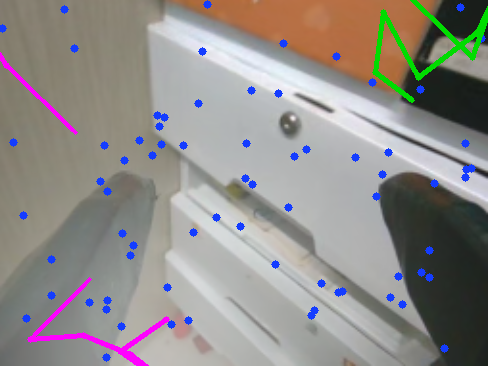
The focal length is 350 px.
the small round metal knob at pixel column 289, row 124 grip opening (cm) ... 1.9
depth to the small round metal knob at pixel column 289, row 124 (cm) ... 27.8
